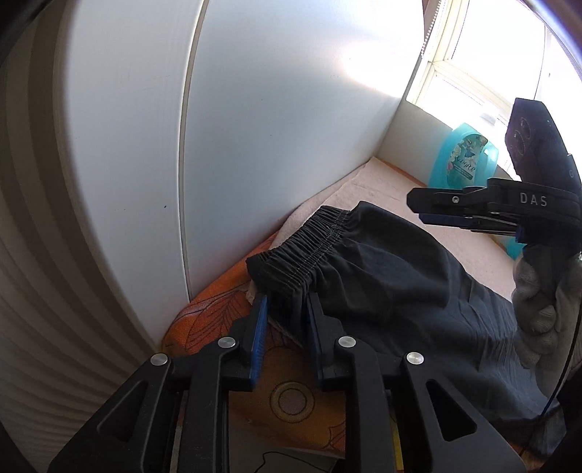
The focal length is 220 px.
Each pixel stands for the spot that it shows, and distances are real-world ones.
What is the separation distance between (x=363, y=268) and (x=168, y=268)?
11.6 centimetres

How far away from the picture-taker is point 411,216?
311 mm

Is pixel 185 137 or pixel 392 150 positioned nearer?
pixel 185 137

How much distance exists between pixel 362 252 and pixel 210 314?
10.8 cm

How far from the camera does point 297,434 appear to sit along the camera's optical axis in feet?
0.273

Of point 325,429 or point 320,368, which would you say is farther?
point 325,429

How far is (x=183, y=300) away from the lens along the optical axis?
0.394 ft

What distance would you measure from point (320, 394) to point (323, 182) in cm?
22.4

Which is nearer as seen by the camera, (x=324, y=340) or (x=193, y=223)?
(x=324, y=340)

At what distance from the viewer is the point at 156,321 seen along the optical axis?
101mm

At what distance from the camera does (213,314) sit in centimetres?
12.5

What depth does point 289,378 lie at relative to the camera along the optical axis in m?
0.106

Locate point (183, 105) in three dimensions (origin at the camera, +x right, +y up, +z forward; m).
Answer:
(-0.037, 0.046, 0.062)

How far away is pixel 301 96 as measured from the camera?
0.401 feet

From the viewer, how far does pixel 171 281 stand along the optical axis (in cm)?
10.1

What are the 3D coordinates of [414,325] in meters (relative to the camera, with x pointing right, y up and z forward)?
(0.084, -0.060, 0.127)

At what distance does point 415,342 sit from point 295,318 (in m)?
0.088

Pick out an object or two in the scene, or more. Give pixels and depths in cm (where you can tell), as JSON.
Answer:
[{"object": "orange patterned cloth", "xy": [210, 312], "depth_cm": 12.5}, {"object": "bright window", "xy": [491, 54]}, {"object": "teal bottle", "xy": [462, 155], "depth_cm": 39.4}, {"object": "white panel", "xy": [272, 127], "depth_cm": 11.8}, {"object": "peach towel", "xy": [385, 181], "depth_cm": 39.3}]
